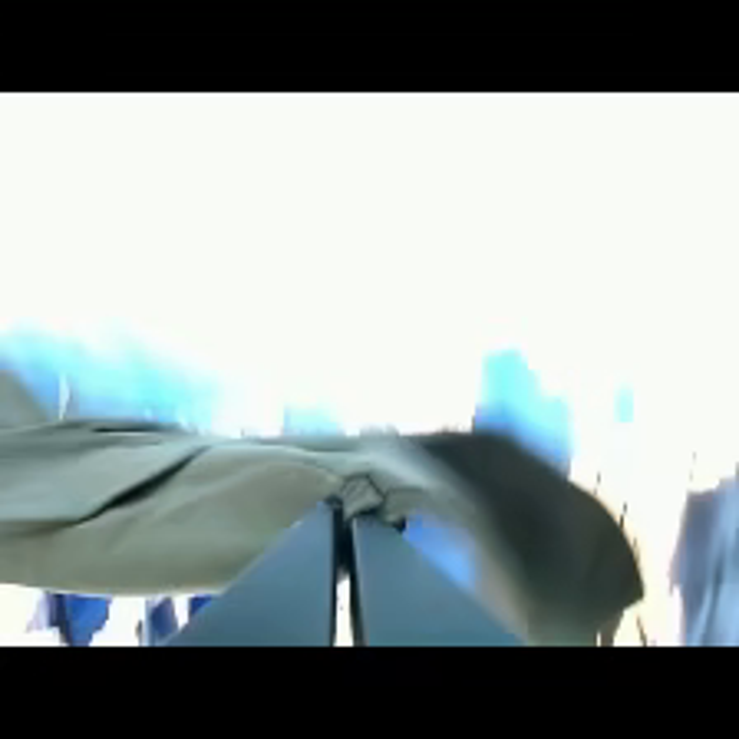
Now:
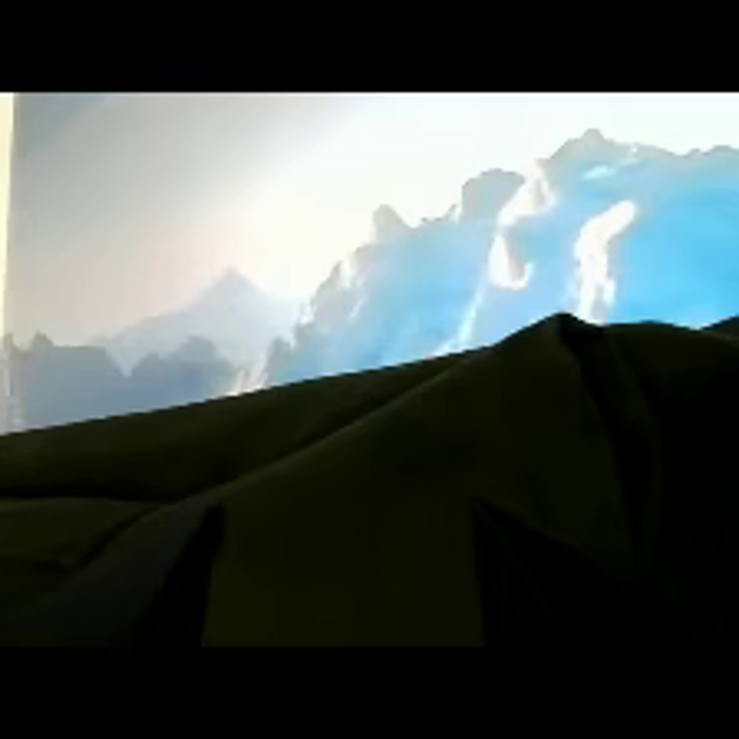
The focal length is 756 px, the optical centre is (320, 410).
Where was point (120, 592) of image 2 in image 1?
on the gripper
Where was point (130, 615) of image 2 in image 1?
on the gripper
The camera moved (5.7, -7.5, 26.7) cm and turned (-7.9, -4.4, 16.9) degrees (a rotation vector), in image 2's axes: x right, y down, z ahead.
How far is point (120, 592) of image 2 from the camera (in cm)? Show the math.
Same point in image 1: it moves with the camera, so can't triangulate
Depth by eye ~ 11.8 cm
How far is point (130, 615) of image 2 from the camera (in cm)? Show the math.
Same point in image 1: it moves with the camera, so can't triangulate
Depth by eye ~ 11.6 cm
